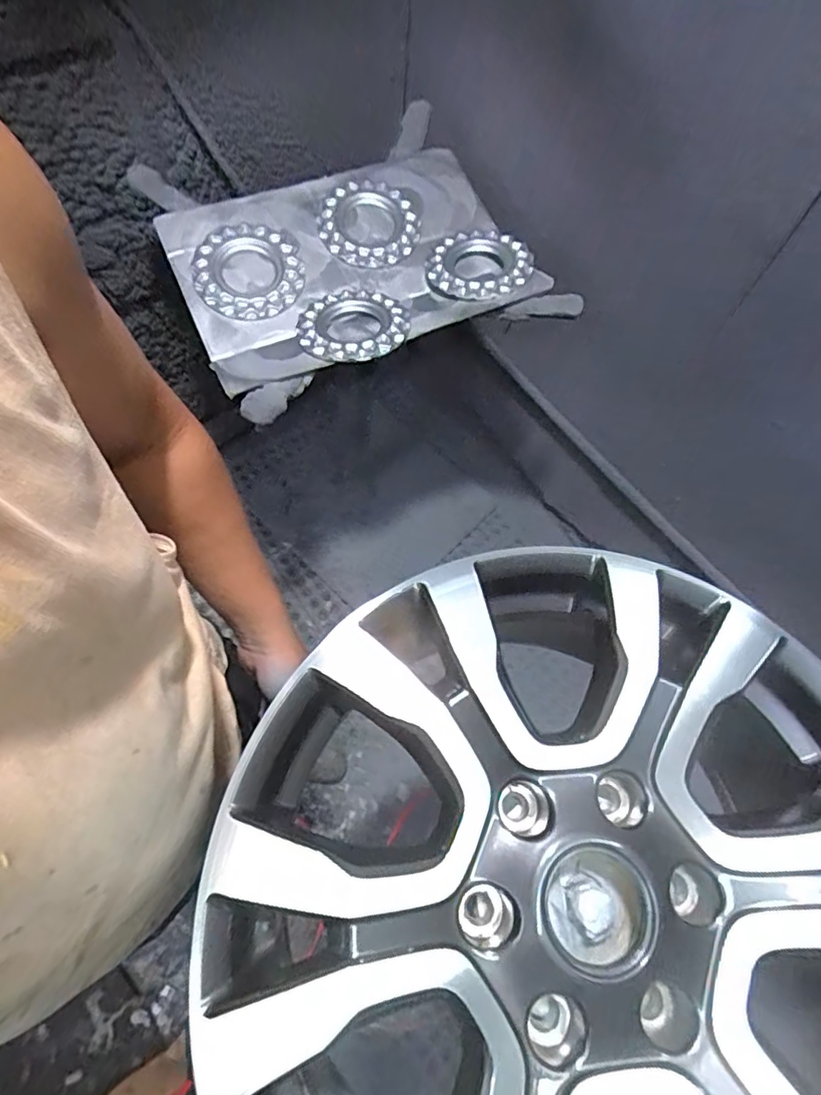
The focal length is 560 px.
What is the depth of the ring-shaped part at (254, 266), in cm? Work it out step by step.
Opposite edges: (191, 273), (304, 273)
True span ~ 17.4 cm
Apparent span = 304 - 191 = 113 px
Distance = focal length * true span / apparent span = 560 * 17.4 / 113 = 86.2 cm
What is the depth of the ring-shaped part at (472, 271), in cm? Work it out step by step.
Opposite edges: (424, 267), (534, 267)
True span ~ 17.5 cm
Apparent span = 534 - 424 = 110 px
Distance = focal length * true span / apparent span = 560 * 17.5 / 110 = 89.1 cm
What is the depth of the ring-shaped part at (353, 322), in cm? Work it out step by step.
Opposite edges: (296, 326), (410, 326)
True span ~ 16.9 cm
Apparent span = 410 - 296 = 114 px
Distance = focal length * true span / apparent span = 560 * 16.9 / 114 = 83.0 cm
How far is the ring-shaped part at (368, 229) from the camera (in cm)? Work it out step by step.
Opposite edges: (317, 224), (421, 224)
True span ~ 17.2 cm
Apparent span = 421 - 317 = 104 px
Distance = focal length * true span / apparent span = 560 * 17.2 / 104 = 92.6 cm
